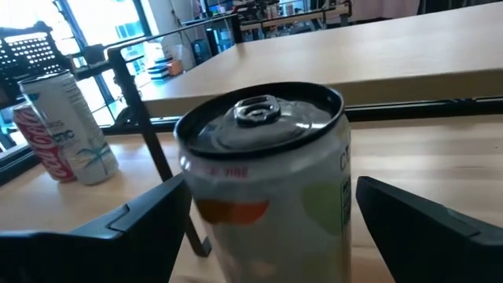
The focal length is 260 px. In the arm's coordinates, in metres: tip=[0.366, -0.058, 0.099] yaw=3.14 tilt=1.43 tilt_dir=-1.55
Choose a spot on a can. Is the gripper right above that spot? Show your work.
Can: pixel (51, 91)
Where the gripper would land: (281, 184)
Error right in the image: about -0.259 m
Error up in the image: about 0.211 m
Image right, in the arm's axes = (cos(yaw), sin(yaw)) = (cos(3.14), sin(3.14)) = (-1.000, 0.002)
Image up, in the arm's axes = (-sin(yaw), cos(yaw)) = (-0.002, -1.000)
Move = error right * image right + error up * image up = -0.259 * (-1.000, 0.002) + 0.211 * (-0.002, -1.000) = (0.259, -0.212) m
Target = tip + move = (0.366, -0.058) + (0.259, -0.212) = (0.625, -0.270) m
Length of the move = sqrt(0.259^2 + (-0.212)^2) = 0.335 m
Lined up (within 0.02 m)? 0.335 >= 0.02, so no
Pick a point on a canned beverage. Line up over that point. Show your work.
Canned beverage: pixel (264, 137)
Where the gripper would land: (281, 184)
Error right in the image: about -0.002 m
Error up in the image: about -0.013 m (measured parallel to the ground, though from here the point appears above the landing spot)
Image right, in the arm's axes = (cos(yaw), sin(yaw)) = (cos(3.14), sin(3.14)) = (-1.000, 0.002)
Image up, in the arm's axes = (-sin(yaw), cos(yaw)) = (-0.002, -1.000)
Move = error right * image right + error up * image up = -0.002 * (-1.000, 0.002) + (-0.013) * (-0.002, -1.000) = (0.002, 0.013) m
Target = tip + move = (0.366, -0.058) + (0.002, 0.013) = (0.368, -0.045) m
Length of the move = sqrt(0.002^2 + 0.013^2) = 0.013 m
Already lined up (within 0.02 m)? 0.013 < 0.02, so yes
